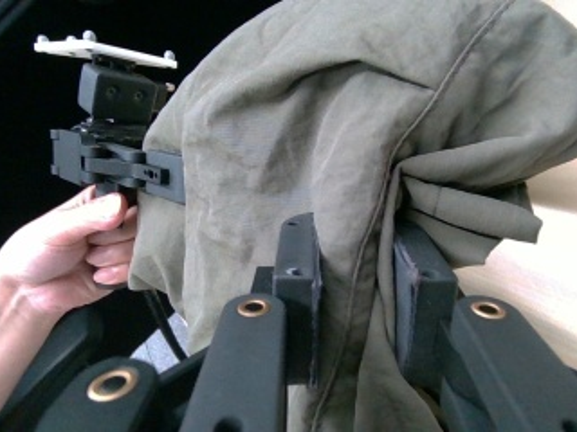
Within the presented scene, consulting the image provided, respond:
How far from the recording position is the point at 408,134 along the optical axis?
8.6cm

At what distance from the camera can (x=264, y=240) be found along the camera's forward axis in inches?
4.97

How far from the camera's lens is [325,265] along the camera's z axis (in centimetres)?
8.8

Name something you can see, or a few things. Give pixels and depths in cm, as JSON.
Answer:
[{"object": "cloth", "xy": [359, 143], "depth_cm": 8.7}]

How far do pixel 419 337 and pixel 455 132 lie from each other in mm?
48

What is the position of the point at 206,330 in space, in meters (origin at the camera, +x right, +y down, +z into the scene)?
(-0.032, 0.045, 0.154)

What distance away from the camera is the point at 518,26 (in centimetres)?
8.3

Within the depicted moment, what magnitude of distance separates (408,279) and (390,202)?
0.064 ft

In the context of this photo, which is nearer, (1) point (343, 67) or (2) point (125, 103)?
(1) point (343, 67)

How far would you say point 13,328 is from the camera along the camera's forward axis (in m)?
0.31

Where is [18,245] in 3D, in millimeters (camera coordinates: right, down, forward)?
(-181, 20, 272)

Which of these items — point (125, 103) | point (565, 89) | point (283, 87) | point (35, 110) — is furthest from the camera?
point (35, 110)

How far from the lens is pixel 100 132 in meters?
0.25

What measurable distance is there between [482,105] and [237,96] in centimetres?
7.3

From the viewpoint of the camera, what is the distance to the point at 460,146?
92 mm

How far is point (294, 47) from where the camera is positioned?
0.12 metres

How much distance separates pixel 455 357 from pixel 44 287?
30.2cm

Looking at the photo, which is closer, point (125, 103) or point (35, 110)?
point (125, 103)
